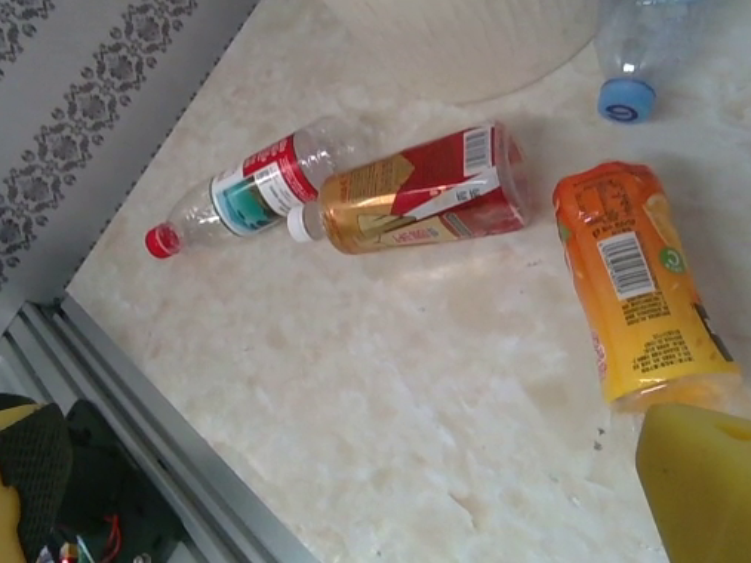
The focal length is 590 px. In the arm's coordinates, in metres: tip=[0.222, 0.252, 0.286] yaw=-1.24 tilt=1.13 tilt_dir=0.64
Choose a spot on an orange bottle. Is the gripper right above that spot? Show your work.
Orange bottle: at (639, 282)
Where the gripper would land: (646, 542)
Offset right in the picture ≈ 0.036 m
Offset up in the picture ≈ 0.108 m
Picture right, in the arm's axes = (cos(yaw), sin(yaw)) = (cos(-1.24), sin(-1.24)) = (0.325, -0.946)
Picture up, in the arm's axes = (-sin(yaw), cos(yaw)) = (0.946, 0.325)
Move = offset right × picture right + offset up × picture up = 0.036 × (0.325, -0.946) + 0.108 × (0.946, 0.325) = (0.114, 0.001) m
Target = tip + move = (0.222, 0.252) + (0.114, 0.001) = (0.336, 0.253) m
Length of the move = √(0.114² + 0.001²) = 0.114 m
Lined up (within 0.02 m)? 0.114 ≥ 0.02, so no
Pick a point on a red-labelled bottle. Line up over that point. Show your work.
Red-labelled bottle: at (416, 193)
Where the gripper would land: (646, 542)
Offset right in the picture ≈ -0.077 m
Offset up in the picture ≈ 0.201 m
Picture right, in the arm's axes = (cos(yaw), sin(yaw)) = (cos(-1.24), sin(-1.24)) = (0.325, -0.946)
Picture up, in the arm's axes = (-sin(yaw), cos(yaw)) = (0.946, 0.325)
Move = offset right × picture right + offset up × picture up = -0.077 × (0.325, -0.946) + 0.201 × (0.946, 0.325) = (0.165, 0.138) m
Target = tip + move = (0.222, 0.252) + (0.165, 0.138) = (0.387, 0.390) m
Length of the move = √(0.165² + 0.138²) = 0.215 m
Lined up to begin with (within 0.02 m)? 0.215 ≥ 0.02, so no
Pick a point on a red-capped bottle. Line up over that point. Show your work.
Red-capped bottle: at (248, 197)
Where the gripper would land: (646, 542)
Offset right in the picture ≈ -0.234 m
Offset up in the picture ≈ 0.262 m
Picture right, in the arm's axes = (cos(yaw), sin(yaw)) = (cos(-1.24), sin(-1.24)) = (0.325, -0.946)
Picture up, in the arm's axes = (-sin(yaw), cos(yaw)) = (0.946, 0.325)
Move = offset right × picture right + offset up × picture up = -0.234 × (0.325, -0.946) + 0.262 × (0.946, 0.325) = (0.172, 0.307) m
Target = tip + move = (0.222, 0.252) + (0.172, 0.307) = (0.394, 0.559) m
Length of the move = √(0.172² + 0.307²) = 0.352 m
Lined up to begin with (within 0.02 m)? 0.352 ≥ 0.02, so no
